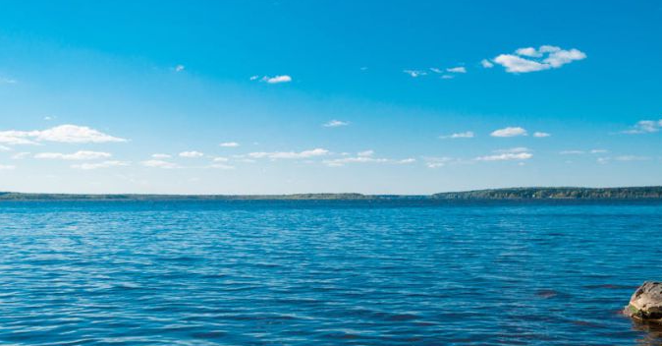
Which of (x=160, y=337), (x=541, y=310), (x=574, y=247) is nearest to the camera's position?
(x=160, y=337)

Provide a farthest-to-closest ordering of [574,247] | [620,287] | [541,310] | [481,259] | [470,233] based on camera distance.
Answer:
[470,233] > [574,247] > [481,259] > [620,287] > [541,310]

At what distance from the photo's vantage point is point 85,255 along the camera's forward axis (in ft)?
142

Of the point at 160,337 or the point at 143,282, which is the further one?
the point at 143,282

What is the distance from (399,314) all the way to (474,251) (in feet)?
82.4

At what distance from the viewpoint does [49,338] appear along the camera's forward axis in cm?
1740

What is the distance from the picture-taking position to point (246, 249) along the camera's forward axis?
154ft

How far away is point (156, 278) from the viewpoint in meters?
30.3

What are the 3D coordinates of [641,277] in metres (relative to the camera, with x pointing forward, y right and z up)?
(29.24, 15.17, -5.12)

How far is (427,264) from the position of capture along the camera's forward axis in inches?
1386

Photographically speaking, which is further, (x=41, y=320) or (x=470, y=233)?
(x=470, y=233)

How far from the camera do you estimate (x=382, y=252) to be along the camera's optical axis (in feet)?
143

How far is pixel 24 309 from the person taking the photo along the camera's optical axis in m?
22.0

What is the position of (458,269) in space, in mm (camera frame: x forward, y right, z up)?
(32764, 6854, -5215)

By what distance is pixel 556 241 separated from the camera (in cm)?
5290

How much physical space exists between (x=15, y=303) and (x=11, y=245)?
32.3 meters

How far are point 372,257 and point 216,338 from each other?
932 inches

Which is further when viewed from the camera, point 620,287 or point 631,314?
point 620,287

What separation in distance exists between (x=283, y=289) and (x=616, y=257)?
2422cm

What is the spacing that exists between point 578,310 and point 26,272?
2694cm

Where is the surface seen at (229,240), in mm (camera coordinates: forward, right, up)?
(56967, -9248, -6186)

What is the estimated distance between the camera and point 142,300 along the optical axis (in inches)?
936

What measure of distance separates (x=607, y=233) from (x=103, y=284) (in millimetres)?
52109
